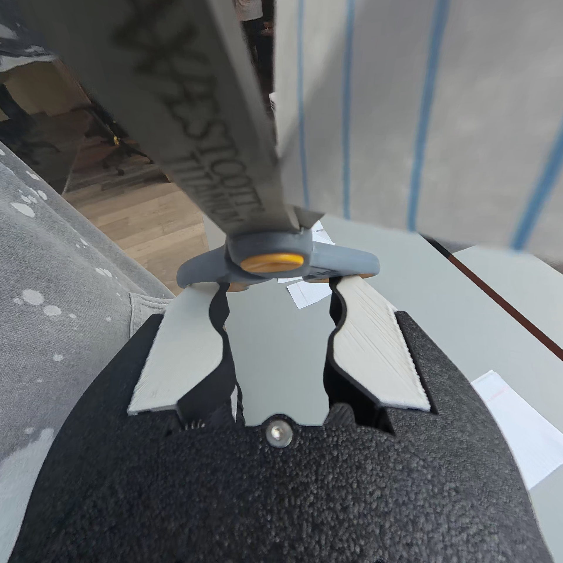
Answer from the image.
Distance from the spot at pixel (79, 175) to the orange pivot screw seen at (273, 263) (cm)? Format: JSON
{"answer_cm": 417.9}

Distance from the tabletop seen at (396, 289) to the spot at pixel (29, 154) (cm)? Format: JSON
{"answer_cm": 514.5}

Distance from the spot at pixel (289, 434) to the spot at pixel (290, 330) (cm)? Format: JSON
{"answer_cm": 49.0}

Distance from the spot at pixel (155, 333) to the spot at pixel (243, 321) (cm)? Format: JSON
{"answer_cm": 49.2}

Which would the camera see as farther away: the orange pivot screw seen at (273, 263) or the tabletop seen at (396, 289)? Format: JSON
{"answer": "tabletop"}

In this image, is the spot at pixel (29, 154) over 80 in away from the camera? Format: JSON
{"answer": true}

